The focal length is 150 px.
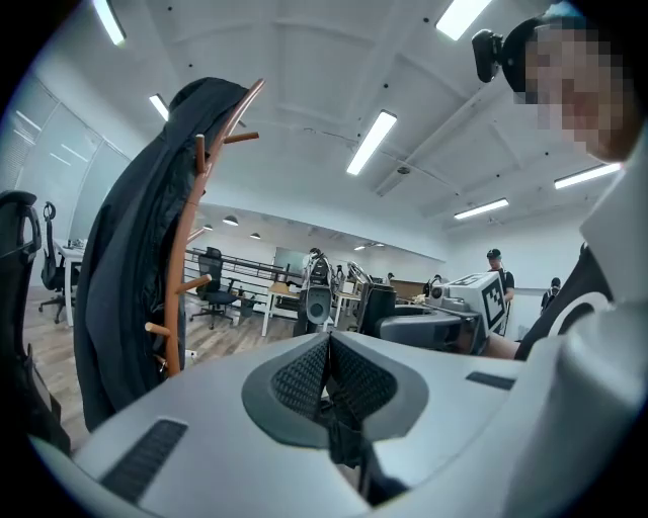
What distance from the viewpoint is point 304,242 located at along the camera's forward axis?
14.160 feet

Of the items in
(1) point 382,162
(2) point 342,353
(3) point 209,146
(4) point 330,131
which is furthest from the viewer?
(1) point 382,162

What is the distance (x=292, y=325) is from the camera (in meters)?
2.783

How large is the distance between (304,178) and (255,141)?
1.370 meters

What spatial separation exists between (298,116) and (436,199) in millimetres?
3660

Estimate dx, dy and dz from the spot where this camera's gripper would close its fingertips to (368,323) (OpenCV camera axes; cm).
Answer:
(3.8, 1.8, 4.5)

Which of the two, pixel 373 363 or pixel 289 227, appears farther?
pixel 289 227

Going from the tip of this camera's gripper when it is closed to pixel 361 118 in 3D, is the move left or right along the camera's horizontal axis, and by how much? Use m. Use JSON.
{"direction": "right", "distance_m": 0.575}

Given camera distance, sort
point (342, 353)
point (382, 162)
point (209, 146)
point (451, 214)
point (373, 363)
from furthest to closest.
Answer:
point (451, 214), point (382, 162), point (209, 146), point (342, 353), point (373, 363)

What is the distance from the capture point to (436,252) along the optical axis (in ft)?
12.832

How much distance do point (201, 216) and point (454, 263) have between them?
7654 millimetres

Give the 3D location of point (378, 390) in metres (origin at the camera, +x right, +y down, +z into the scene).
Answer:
(0.024, 0.062, 0.056)

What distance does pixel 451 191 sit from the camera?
2.817 m

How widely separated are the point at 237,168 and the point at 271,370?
13.632ft

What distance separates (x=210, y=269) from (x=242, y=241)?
2.112m

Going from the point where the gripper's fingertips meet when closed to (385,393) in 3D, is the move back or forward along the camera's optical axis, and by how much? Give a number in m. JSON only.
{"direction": "back", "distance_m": 0.059}

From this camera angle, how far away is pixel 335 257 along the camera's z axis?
14.457 feet

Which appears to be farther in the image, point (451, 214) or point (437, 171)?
point (451, 214)

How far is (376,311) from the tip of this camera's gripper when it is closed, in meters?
0.065

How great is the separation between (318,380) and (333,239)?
436.9cm

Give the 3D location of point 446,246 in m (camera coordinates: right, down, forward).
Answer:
(3.694, -0.346, 3.994)

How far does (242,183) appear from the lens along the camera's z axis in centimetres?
301.3

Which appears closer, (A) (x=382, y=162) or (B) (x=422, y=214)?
(A) (x=382, y=162)

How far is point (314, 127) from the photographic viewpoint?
2308mm

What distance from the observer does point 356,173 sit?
230.1 cm

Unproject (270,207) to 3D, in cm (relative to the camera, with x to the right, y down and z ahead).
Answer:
(-118.9, -107.7, 311.3)

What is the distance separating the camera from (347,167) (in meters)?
2.216
